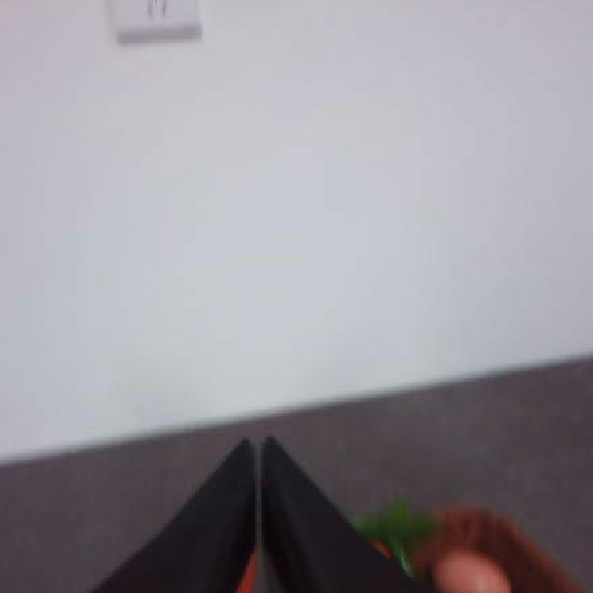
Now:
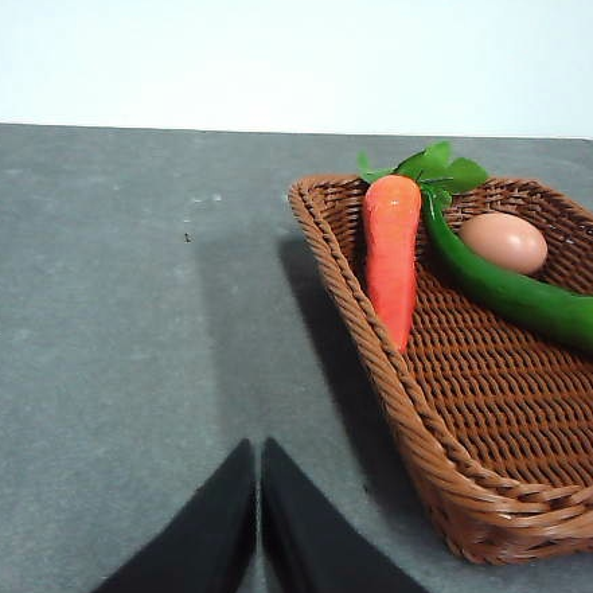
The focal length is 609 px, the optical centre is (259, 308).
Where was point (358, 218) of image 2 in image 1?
hidden
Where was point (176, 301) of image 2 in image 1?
out of view
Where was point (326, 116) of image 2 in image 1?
[293, 396]
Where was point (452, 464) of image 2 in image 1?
out of view
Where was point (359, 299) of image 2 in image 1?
out of view
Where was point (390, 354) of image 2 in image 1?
out of view
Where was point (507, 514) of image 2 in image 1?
out of view
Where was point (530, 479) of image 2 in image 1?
out of view
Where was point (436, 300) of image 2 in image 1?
out of view
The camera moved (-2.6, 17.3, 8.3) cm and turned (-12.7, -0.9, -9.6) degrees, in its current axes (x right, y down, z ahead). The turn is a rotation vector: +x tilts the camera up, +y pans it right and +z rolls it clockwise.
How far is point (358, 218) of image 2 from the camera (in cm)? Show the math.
In image 1: hidden, so can't triangulate
Estimated depth ≈ 43.6 cm
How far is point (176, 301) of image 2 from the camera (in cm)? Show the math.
In image 1: out of view, so can't triangulate
Estimated depth ≈ 39.8 cm
